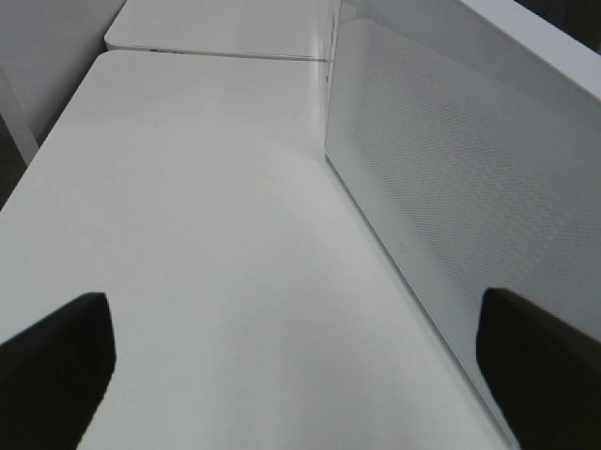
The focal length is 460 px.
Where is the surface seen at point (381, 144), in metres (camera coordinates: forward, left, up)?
(0.397, -0.071, 0.051)

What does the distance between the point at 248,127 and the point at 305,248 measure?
19.8 centimetres

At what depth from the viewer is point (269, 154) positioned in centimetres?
52.6

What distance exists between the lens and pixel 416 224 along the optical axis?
36.9 cm

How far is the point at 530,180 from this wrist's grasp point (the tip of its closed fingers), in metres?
0.179

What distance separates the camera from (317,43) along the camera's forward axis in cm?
70.9

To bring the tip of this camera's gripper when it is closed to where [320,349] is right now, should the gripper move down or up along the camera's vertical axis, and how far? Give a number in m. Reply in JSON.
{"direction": "down", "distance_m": 0.081}

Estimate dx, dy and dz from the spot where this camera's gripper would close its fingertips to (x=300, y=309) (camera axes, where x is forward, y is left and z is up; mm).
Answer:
(266, -1, -56)

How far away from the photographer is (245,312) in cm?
38.4

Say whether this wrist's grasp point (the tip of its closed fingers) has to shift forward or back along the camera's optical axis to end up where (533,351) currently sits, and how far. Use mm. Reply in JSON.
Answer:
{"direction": "back", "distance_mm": 23}

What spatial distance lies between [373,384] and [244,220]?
19.5cm

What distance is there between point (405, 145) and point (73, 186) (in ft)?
1.124

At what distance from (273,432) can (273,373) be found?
0.136 feet

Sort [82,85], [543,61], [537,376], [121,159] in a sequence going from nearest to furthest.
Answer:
1. [537,376]
2. [543,61]
3. [121,159]
4. [82,85]

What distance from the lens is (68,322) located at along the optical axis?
99 millimetres

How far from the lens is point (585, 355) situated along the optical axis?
85 mm

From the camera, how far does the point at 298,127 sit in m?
0.561

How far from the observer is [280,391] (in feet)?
1.113

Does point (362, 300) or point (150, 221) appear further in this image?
point (150, 221)

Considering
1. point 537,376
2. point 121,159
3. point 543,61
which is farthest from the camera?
point 121,159

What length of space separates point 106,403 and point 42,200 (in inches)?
9.34

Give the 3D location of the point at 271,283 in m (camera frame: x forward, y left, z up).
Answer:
(0.404, 0.024, -0.069)

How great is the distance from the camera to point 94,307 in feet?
0.358

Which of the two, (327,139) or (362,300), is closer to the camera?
(362,300)

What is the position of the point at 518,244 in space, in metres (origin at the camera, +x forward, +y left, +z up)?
(0.264, -0.124, -0.022)

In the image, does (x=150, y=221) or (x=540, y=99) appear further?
(x=150, y=221)

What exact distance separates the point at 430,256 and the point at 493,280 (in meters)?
0.071
